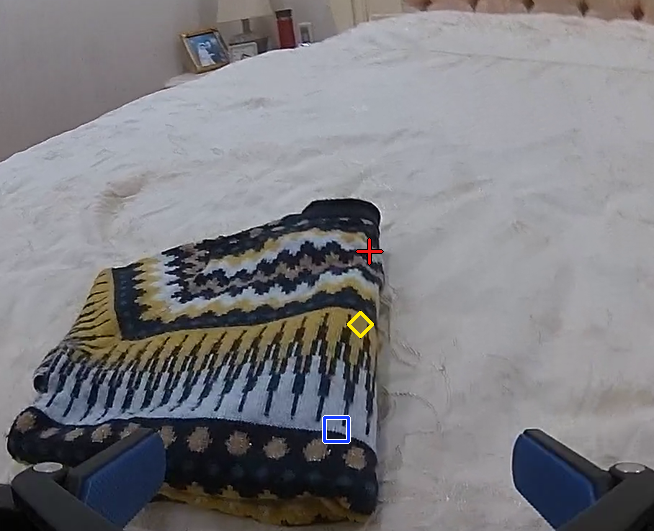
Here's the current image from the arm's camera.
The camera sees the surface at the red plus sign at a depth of 0.407 m.
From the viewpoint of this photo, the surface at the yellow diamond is 0.334 m away.
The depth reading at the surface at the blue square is 0.264 m.
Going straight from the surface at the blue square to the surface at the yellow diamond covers 0.086 m.
